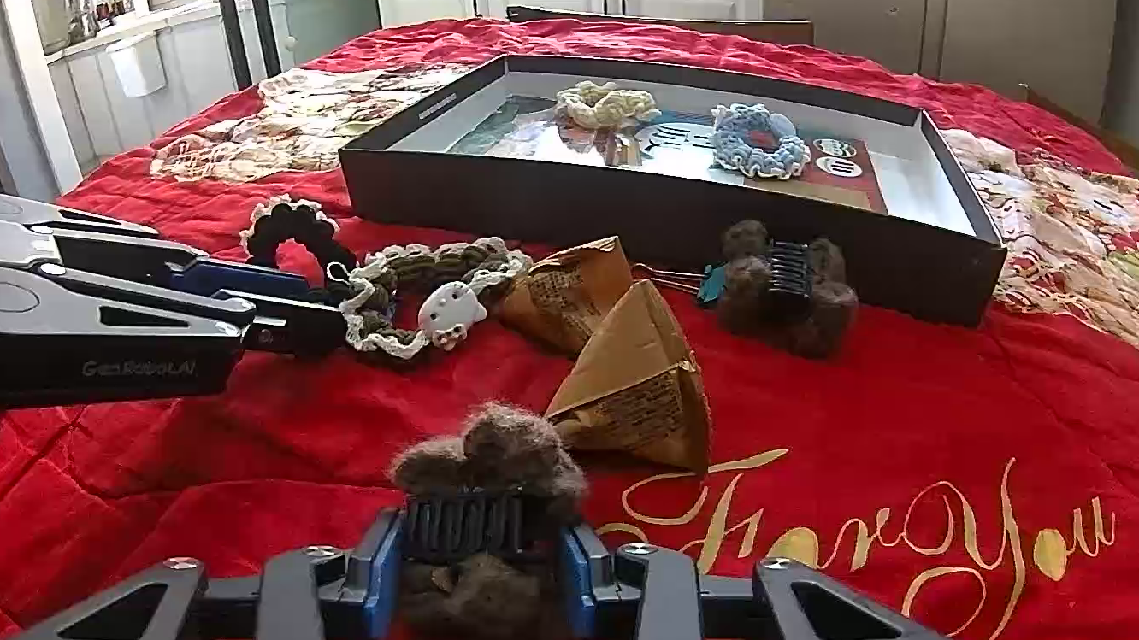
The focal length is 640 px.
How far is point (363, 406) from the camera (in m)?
0.213
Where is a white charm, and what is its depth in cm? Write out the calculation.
Position in the image: (453, 306)
Edges: (427, 335), (473, 292)
Apparent size = sqrt((473 - 427)^2 + (335 - 292)^2) = 63 px
Real size ≈ 2.2 cm
Depth = focal length * real size / apparent size = 640 * 2.2 / 63 = 22.3 cm
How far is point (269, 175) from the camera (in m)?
0.405
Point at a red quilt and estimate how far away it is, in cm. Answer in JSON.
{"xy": [981, 479], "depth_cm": 15.6}
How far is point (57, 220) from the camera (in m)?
0.188
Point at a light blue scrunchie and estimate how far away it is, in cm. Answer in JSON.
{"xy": [734, 120], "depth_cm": 33.6}
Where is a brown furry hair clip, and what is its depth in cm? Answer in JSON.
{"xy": [786, 294], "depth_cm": 20.8}
